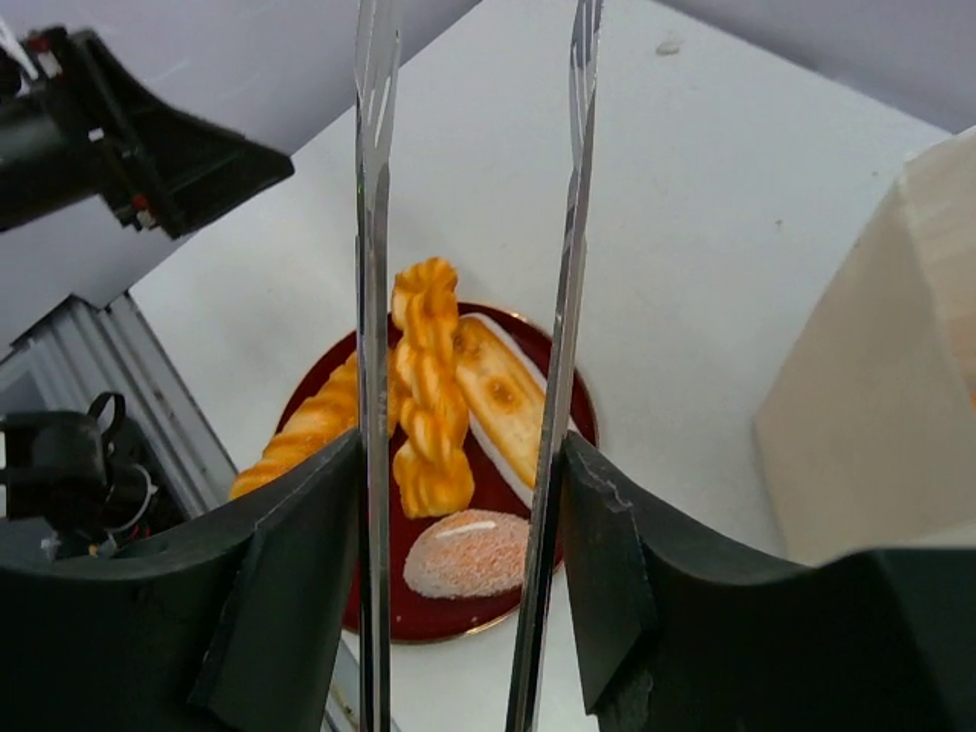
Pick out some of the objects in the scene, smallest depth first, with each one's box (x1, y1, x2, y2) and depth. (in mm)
beige box: [755, 128, 976, 564], 266 mm
pink oval bread: [404, 509, 529, 598], 439 mm
dark red plate: [278, 303, 596, 644], 479 mm
yellow twisted bread: [392, 258, 474, 518], 491 mm
yellow oblong pastry: [454, 314, 546, 508], 494 mm
yellow twisted bread: [230, 352, 406, 499], 531 mm

